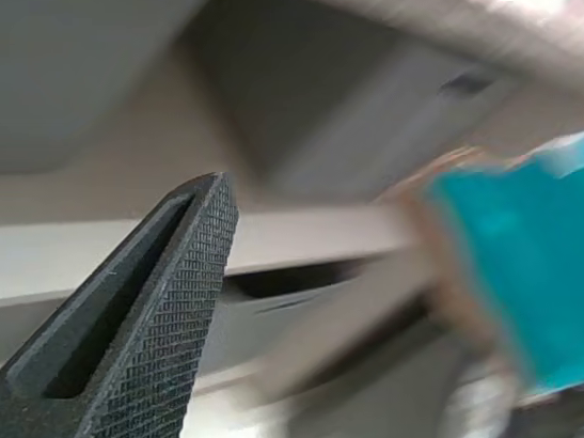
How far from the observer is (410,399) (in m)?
1.00

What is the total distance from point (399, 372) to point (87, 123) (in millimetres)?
595

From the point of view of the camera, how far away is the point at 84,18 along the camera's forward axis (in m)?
0.53

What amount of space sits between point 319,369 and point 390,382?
0.16 m

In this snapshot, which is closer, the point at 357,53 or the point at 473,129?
the point at 357,53

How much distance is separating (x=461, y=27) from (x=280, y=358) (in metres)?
0.82

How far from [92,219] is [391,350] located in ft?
1.72

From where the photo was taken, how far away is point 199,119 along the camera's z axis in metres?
0.90

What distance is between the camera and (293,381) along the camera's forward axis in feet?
3.81

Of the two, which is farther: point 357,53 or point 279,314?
point 279,314

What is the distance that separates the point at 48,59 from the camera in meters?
0.55

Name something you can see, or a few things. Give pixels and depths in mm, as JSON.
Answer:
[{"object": "scrap", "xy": [551, 268], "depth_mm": 165}]

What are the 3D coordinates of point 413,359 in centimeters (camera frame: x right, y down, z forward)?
(17.8, 20.5, 100.3)

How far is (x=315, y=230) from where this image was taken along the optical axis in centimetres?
91.1

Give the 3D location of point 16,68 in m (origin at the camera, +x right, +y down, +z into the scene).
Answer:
(-0.191, -0.107, 0.541)

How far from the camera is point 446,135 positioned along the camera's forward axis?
0.90 metres

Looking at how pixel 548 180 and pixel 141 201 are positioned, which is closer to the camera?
pixel 548 180

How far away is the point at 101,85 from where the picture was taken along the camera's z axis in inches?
23.60
